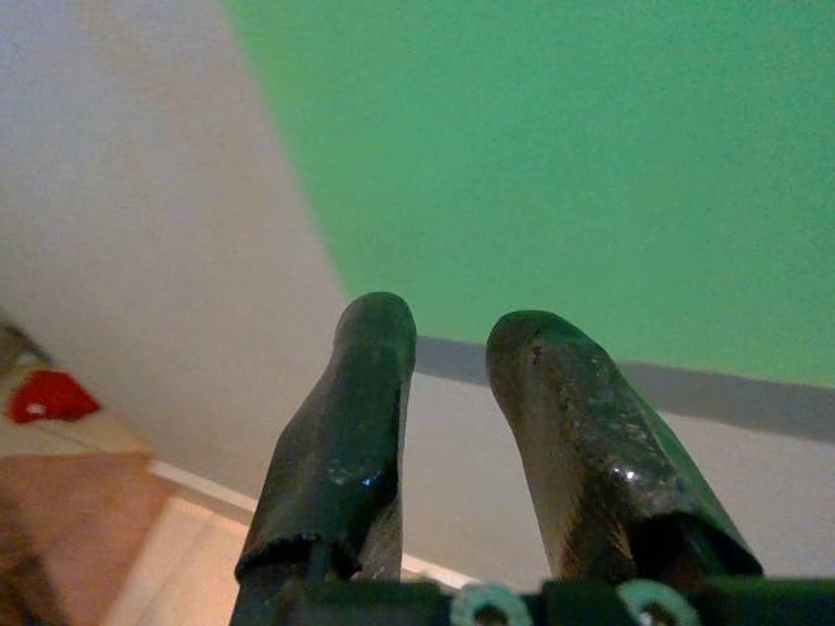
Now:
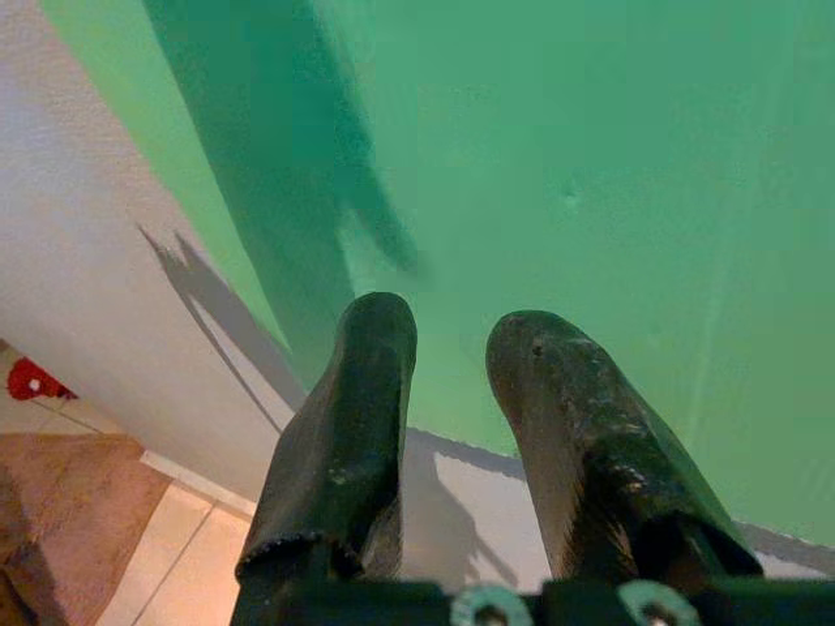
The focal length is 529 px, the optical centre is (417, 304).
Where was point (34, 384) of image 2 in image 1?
[35, 408]
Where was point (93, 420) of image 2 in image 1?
[94, 437]
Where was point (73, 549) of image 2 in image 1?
[75, 560]
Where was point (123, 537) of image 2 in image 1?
[126, 546]
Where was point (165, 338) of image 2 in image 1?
[214, 303]
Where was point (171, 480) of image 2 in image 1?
[174, 489]
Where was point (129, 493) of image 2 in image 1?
[132, 503]
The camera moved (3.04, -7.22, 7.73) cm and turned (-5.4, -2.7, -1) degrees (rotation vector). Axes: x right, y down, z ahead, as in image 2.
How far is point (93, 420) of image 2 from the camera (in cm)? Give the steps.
In image 1: (94, 437)
Lens distortion: small
With the camera's turn undone = (94, 437) rotated by (5.4, 2.7, 1) degrees = (131, 377)
Parallax in y = 377 − 420 = -43 px
Pixels from centre = 377 − 304 = 73 px
Depth = (focal length × move down − pixels from centre × move ahead) / parallax = (529 × (-7.22) − 73 × 7.73) / (-43) = (-3819.38 − 564.29) / (-43) = -4383.67 / (-43) = 101.9 cm
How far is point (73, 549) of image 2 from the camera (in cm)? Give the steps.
In image 1: (75, 560)
Lens distortion: small
With the camera's turn undone = (75, 560) rotated by (5.4, 2.7, 1) degrees = (118, 490)
Parallax in y = 490 − 549 = -59 px
Pixels from centre = 490 − 304 = 186 px
Depth = (focal length × move down − pixels from centre × move ahead) / parallax = (529 × (-7.22) − 186 × 7.73) / (-59) = (-3819.38 − 1437.78) / (-59) = -5257.16 / (-59) = 89.1 cm
